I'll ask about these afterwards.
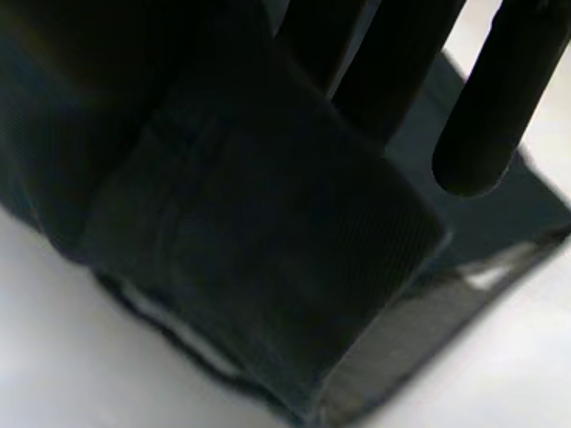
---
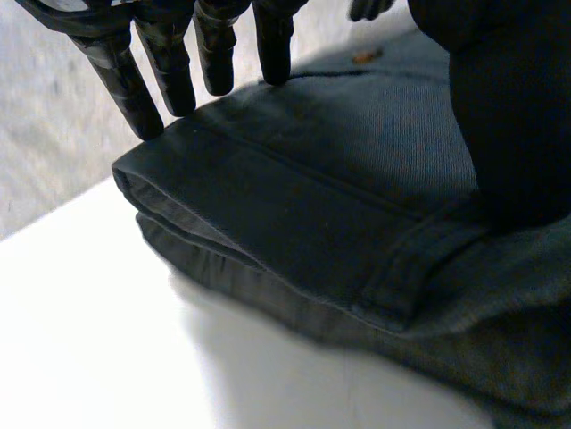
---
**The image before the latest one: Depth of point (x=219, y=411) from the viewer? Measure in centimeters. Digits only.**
22.6

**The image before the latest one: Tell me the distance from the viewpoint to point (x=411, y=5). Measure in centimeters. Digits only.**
12.8

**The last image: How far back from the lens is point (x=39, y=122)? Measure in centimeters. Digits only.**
50.4

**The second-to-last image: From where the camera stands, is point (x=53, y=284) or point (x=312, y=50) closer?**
point (x=312, y=50)

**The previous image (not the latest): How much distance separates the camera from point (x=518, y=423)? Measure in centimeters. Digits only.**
28.0

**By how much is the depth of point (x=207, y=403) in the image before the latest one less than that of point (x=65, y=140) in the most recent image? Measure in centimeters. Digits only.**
30.2

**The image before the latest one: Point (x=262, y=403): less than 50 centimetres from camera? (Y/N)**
Y

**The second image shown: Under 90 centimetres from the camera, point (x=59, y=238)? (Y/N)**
Y

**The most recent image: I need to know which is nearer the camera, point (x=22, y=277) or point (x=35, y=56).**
point (x=22, y=277)

